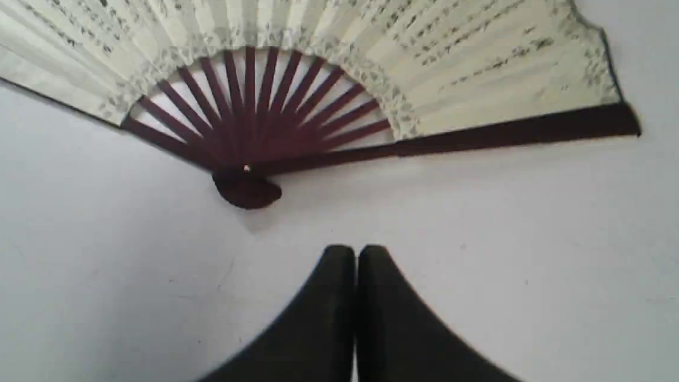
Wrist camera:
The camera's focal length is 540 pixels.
Looking at this photo, what's the depth of the fan near column 303, row 40? Reply in plain English.

The camera is separated from the fan near column 303, row 40 by 44.6 cm.

